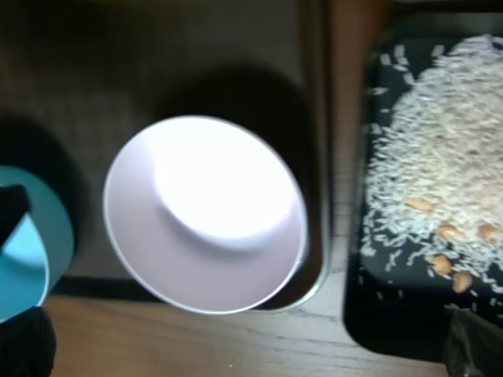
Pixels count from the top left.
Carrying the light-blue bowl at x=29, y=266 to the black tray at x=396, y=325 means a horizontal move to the right in the frame.
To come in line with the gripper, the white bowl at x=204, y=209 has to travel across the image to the right.
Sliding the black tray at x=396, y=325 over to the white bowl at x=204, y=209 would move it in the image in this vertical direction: up.
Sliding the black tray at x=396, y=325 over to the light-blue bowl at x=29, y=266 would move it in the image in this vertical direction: up.
